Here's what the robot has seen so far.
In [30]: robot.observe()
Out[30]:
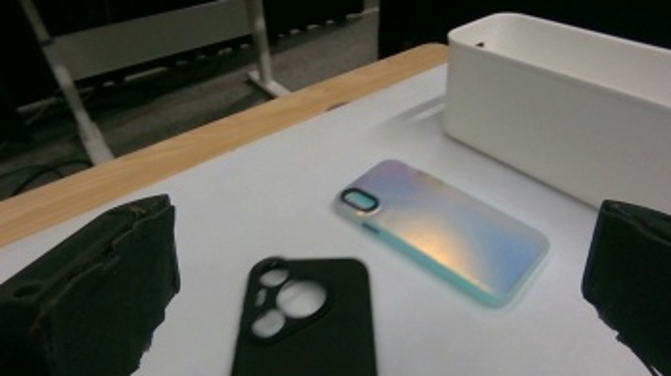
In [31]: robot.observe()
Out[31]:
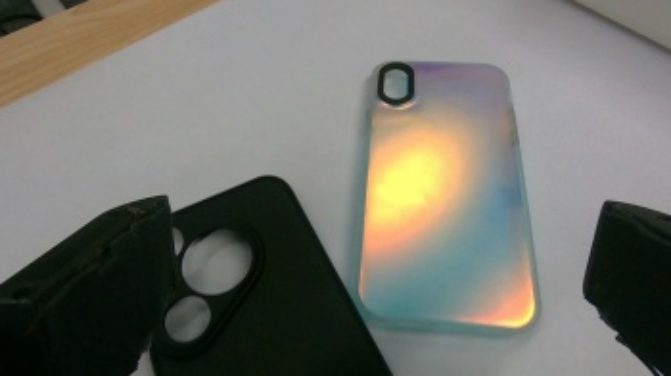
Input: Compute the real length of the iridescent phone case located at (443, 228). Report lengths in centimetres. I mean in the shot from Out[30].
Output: 14.2cm
